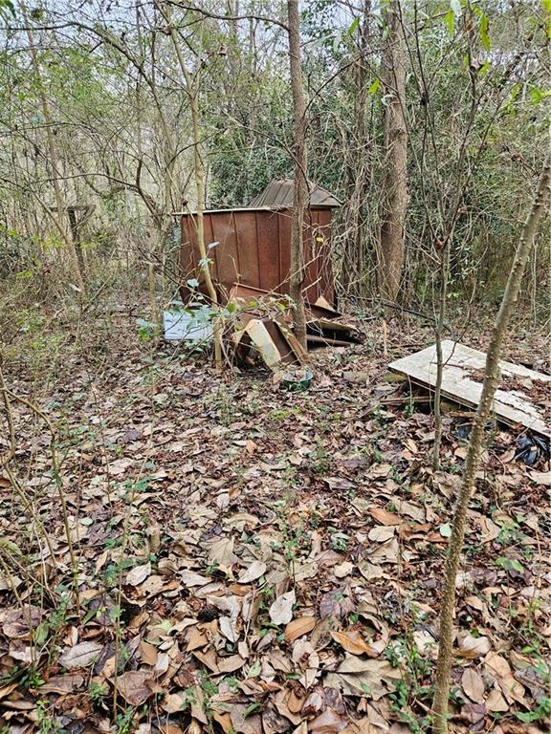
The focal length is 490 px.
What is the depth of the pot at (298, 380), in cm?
417.7
